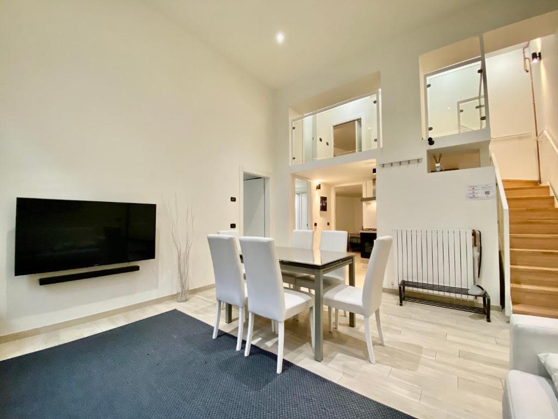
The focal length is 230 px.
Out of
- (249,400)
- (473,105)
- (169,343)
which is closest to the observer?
(249,400)

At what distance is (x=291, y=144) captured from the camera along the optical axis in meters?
5.34

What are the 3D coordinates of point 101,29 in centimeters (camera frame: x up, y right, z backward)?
(228, -225, -287)

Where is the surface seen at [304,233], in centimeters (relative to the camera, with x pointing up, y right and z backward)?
(-35, 38, -338)

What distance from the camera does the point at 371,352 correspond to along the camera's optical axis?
184 centimetres

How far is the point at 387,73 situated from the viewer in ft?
13.0

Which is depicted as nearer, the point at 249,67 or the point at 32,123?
the point at 32,123

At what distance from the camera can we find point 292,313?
74.8 inches

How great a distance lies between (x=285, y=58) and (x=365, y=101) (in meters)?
1.81

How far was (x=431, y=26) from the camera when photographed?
3.60m

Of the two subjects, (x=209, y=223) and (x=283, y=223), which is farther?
(x=283, y=223)

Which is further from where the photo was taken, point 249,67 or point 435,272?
point 249,67

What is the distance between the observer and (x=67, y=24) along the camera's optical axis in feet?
8.60

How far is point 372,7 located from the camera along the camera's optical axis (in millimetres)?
3363

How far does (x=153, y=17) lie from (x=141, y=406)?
4.65 m

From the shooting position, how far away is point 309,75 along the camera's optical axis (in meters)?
5.01

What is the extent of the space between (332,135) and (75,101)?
436 cm

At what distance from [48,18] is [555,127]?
698cm

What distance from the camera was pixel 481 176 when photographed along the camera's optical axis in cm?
312

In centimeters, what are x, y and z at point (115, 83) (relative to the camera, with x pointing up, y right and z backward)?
(165, -214, -296)

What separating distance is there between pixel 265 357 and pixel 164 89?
3.81m

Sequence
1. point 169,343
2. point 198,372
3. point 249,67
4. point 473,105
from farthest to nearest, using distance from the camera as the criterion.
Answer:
point 249,67
point 473,105
point 169,343
point 198,372

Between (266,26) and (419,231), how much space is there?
13.4 ft
